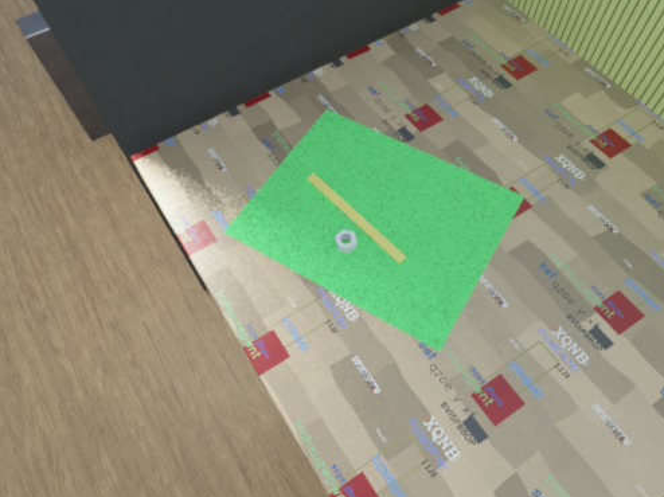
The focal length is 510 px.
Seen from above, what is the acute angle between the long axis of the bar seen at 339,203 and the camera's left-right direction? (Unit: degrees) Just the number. 49
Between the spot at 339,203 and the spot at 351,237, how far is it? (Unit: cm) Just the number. 9.3
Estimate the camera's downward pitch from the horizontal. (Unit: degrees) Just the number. 60
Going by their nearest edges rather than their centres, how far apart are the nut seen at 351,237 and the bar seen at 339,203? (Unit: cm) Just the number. 2.4
